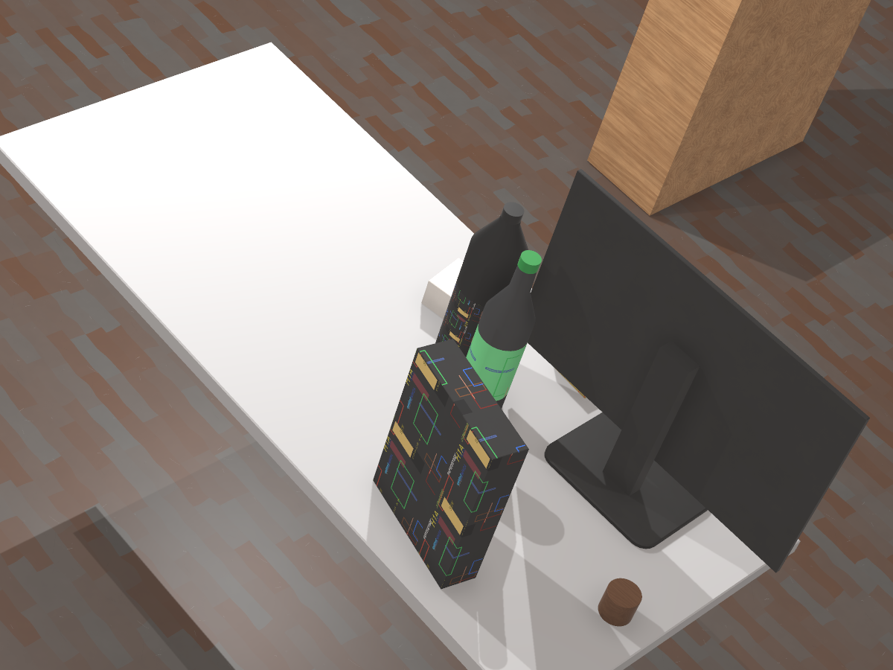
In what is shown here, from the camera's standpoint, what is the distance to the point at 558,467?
284.6 cm

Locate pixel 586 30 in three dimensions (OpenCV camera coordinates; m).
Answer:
(0.357, -0.778, 4.986)

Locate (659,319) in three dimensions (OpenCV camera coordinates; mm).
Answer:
(295, -21, 2691)

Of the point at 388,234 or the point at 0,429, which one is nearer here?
the point at 388,234

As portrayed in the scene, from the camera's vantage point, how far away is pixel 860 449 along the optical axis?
4.165 metres

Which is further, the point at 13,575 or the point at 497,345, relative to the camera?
the point at 13,575

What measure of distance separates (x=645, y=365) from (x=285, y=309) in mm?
568

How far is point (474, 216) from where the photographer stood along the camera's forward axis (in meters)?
4.386

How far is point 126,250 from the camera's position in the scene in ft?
9.692

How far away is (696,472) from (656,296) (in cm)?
26.7

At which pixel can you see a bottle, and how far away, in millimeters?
[505,330], 2757 millimeters

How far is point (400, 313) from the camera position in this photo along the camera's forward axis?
3.001m

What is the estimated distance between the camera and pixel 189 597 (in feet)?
11.443

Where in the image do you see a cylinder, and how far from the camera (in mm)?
(620,602), 2654 mm

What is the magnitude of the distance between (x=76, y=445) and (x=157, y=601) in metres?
0.378

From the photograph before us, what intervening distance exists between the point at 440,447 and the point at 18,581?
3.842 feet

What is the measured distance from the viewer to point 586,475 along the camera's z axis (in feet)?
9.343

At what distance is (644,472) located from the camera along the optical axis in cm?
281.5

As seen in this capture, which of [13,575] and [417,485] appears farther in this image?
[13,575]
